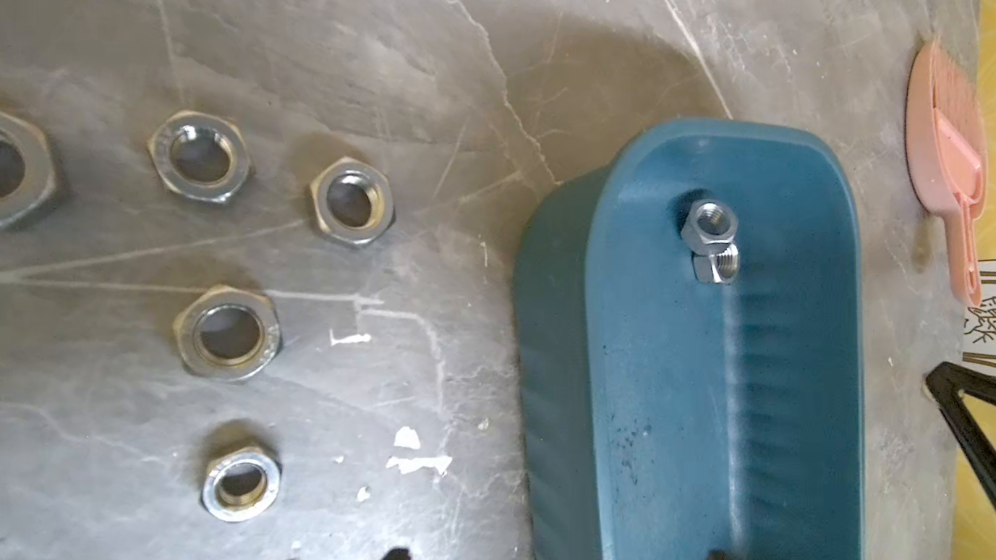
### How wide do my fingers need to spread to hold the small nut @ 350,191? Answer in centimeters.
2 centimetres

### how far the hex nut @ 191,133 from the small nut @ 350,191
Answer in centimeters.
4 centimetres

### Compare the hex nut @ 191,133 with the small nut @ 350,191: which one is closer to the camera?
the hex nut

